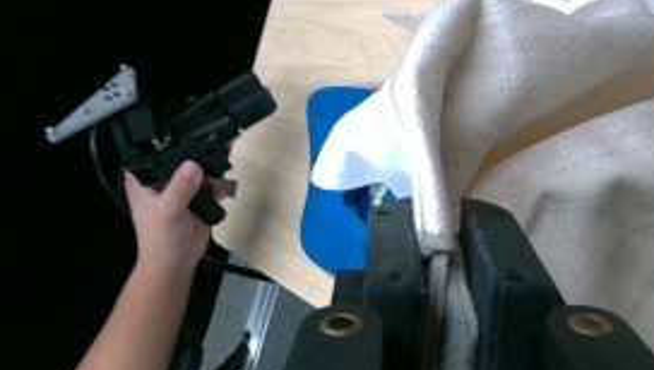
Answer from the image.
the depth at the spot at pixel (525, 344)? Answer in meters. 0.075 m
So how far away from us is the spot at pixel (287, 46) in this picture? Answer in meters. 0.595 m
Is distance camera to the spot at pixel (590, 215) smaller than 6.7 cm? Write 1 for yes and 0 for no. 0
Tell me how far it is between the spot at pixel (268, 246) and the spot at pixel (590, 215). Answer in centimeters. 44.5 cm
